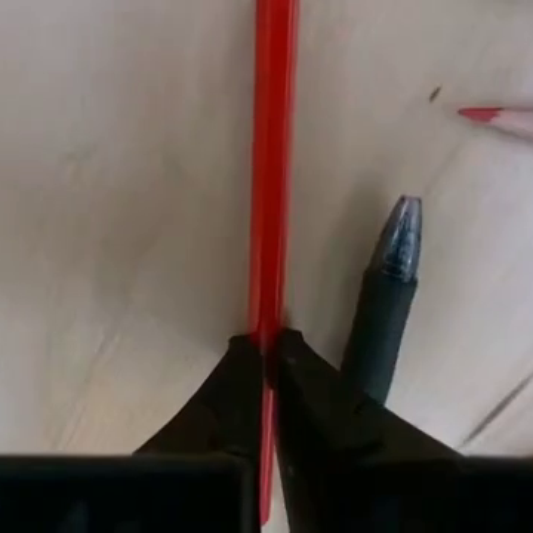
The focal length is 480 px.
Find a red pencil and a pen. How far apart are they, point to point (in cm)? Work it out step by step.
Red pencil: pixel (271, 163), depth ~ 8.5 cm
Pen: pixel (385, 296), depth ~ 9.4 cm
Offset in the image plane ~ 3.4 cm
Depth offset = 9.4 - 8.5 = 0.9 cm
Straight-line distance = sqrt(offset in the image plane**2 + depth offset**2) = sqrt(3.4**2 + 0.9**2) = 3.5 cm
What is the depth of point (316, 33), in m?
0.078
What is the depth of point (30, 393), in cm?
10.4
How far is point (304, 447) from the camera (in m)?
0.069
